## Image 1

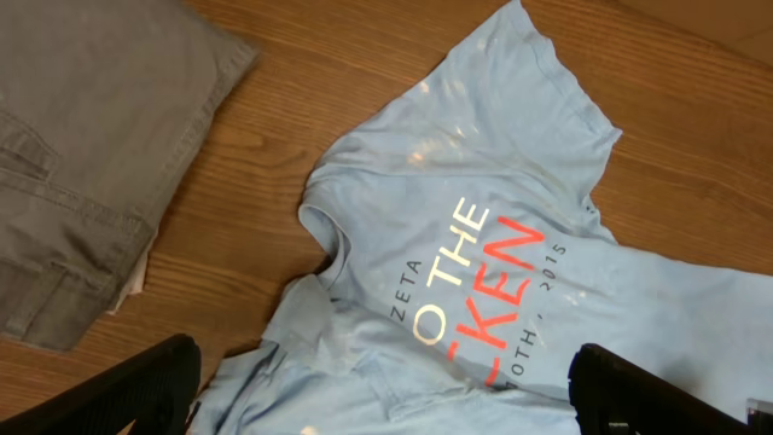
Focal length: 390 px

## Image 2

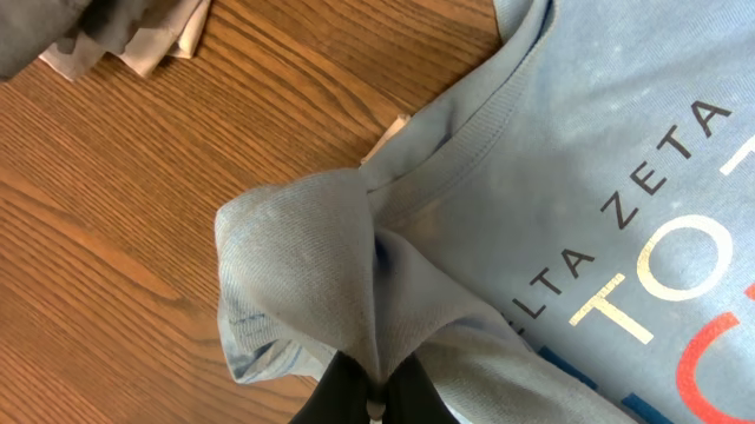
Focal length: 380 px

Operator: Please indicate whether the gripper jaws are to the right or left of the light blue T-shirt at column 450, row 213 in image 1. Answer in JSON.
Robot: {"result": "left"}
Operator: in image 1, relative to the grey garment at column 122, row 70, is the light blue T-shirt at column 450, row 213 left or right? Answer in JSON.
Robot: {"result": "right"}
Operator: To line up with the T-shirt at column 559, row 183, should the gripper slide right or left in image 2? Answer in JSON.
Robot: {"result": "right"}
